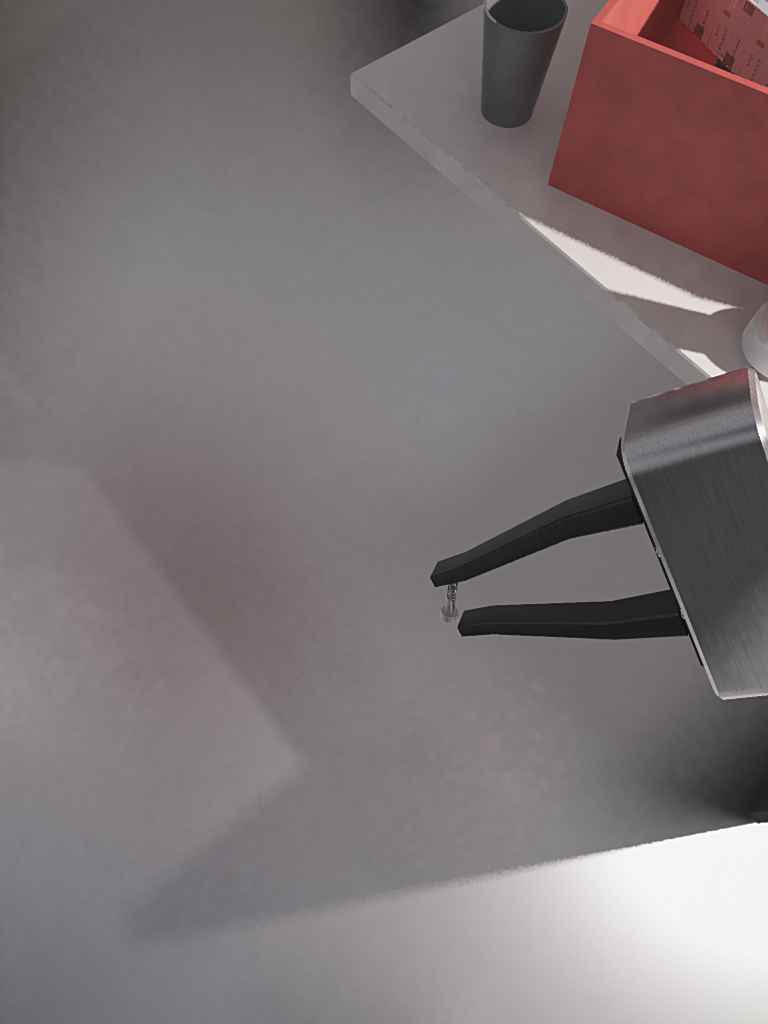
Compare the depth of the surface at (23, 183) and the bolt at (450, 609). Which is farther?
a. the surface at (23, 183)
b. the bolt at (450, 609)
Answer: a
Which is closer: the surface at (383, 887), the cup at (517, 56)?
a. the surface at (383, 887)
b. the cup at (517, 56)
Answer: b
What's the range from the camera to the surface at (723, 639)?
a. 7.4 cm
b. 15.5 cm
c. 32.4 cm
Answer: c
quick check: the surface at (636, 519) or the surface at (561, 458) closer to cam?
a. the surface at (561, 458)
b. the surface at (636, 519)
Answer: b
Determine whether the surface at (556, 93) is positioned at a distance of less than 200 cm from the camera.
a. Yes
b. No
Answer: a
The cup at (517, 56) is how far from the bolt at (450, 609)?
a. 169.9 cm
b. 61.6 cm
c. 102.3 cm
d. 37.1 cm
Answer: b
